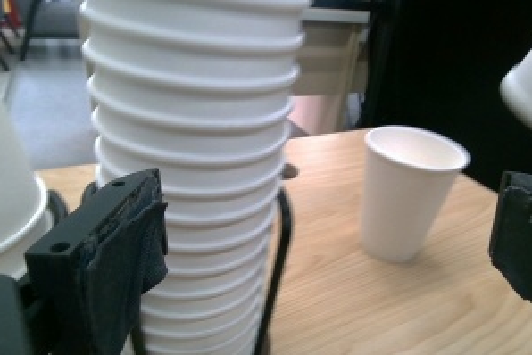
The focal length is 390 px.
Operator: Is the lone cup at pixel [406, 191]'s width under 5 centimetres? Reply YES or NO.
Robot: NO
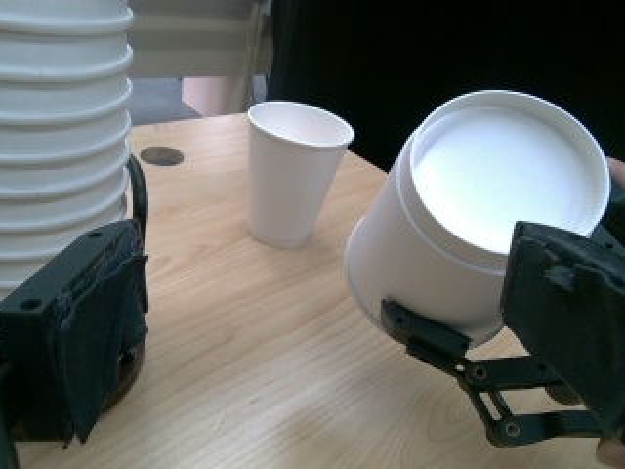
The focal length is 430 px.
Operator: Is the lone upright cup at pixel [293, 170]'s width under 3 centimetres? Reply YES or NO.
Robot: NO
